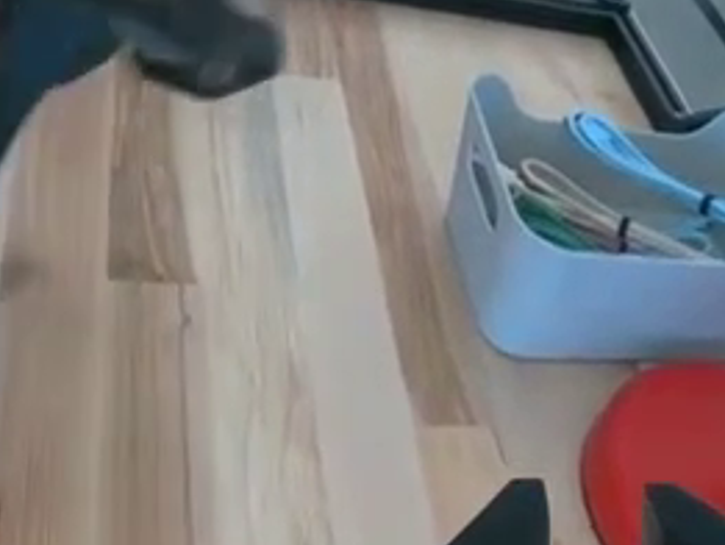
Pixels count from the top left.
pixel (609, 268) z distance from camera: 40.5 centimeters
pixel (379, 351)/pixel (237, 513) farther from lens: pixel (379, 351)
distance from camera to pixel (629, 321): 43.9 centimeters
